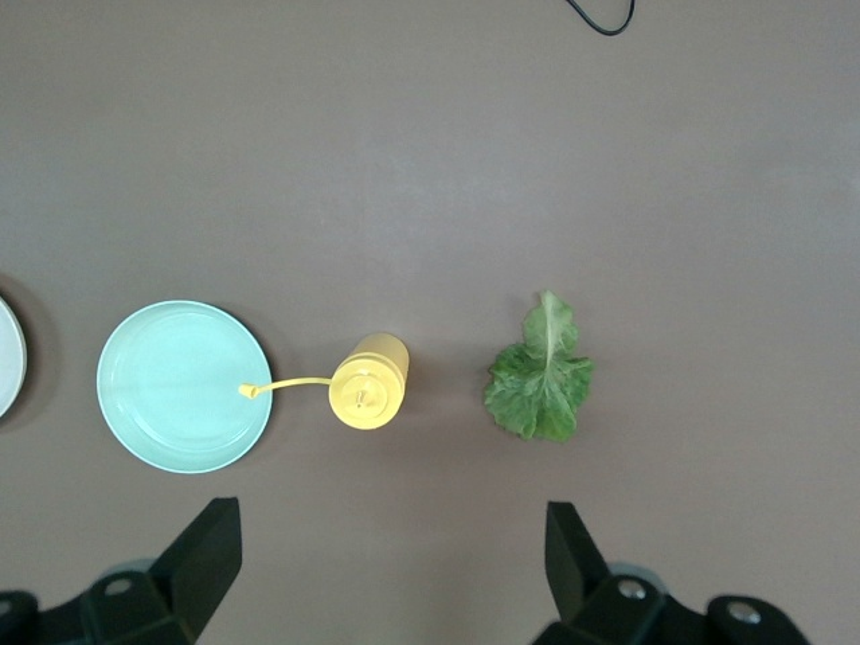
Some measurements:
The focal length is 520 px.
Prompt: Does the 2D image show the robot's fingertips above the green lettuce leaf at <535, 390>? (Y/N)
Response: N

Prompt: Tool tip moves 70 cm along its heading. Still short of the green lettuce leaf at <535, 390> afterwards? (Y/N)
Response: N

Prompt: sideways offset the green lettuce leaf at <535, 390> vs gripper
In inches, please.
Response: 5 to the right

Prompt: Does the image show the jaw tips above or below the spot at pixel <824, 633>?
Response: above

